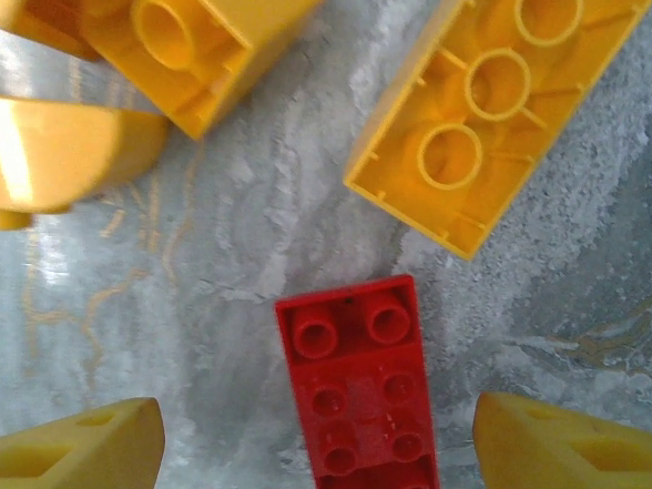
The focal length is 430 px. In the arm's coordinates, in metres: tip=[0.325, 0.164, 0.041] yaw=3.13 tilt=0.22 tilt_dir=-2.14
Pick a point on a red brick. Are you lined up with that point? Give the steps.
Red brick: at (362, 395)
Going straight down, the gripper lands at: (315, 403)
Gap right in the image: about 0.011 m
Gap up in the image: about -0.001 m
Image right, in the arm's axes = (cos(yaw), sin(yaw)) = (cos(3.13), sin(3.13)) = (-1.000, 0.012)
Image up, in the arm's axes = (-sin(yaw), cos(yaw)) = (-0.012, -1.000)
Move = gap right * image right + gap up * image up = 0.011 * (-1.000, 0.012) + (-0.001) * (-0.012, -1.000) = (-0.011, 0.001) m
Target = tip + move = (0.325, 0.164) + (-0.011, 0.001) = (0.314, 0.165) m
Length of the move = sqrt((-0.011)^2 + 0.001^2) = 0.011 m
Lined up (within 0.02 m)? 0.011 < 0.02, so yes
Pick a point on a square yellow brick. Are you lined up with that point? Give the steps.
Square yellow brick: at (213, 40)
Going straight down, the gripper lands at: (315, 403)
Gap right in the image: about -0.017 m
Gap up in the image: about 0.076 m
Image right, in the arm's axes = (cos(yaw), sin(yaw)) = (cos(3.13), sin(3.13)) = (-1.000, 0.012)
Image up, in the arm's axes = (-sin(yaw), cos(yaw)) = (-0.012, -1.000)
Move = gap right * image right + gap up * image up = -0.017 * (-1.000, 0.012) + 0.076 * (-0.012, -1.000) = (0.016, -0.076) m
Target = tip + move = (0.325, 0.164) + (0.016, -0.076) = (0.341, 0.088) m
Length of the move = sqrt(0.016^2 + (-0.076)^2) = 0.078 m
Lined up (within 0.02 m)? 0.078 >= 0.02, so no
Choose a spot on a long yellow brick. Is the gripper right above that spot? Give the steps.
Long yellow brick: at (500, 107)
Going straight down, the gripper lands at: (315, 403)
Gap right in the image: about 0.039 m
Gap up in the image: about 0.062 m
Image right, in the arm's axes = (cos(yaw), sin(yaw)) = (cos(3.13), sin(3.13)) = (-1.000, 0.012)
Image up, in the arm's axes = (-sin(yaw), cos(yaw)) = (-0.012, -1.000)
Move = gap right * image right + gap up * image up = 0.039 * (-1.000, 0.012) + 0.062 * (-0.012, -1.000) = (-0.040, -0.062) m
Target = tip + move = (0.325, 0.164) + (-0.040, -0.062) = (0.285, 0.102) m
Length of the move = sqrt((-0.040)^2 + (-0.062)^2) = 0.074 m
Lined up (within 0.02 m)? 0.074 >= 0.02, so no
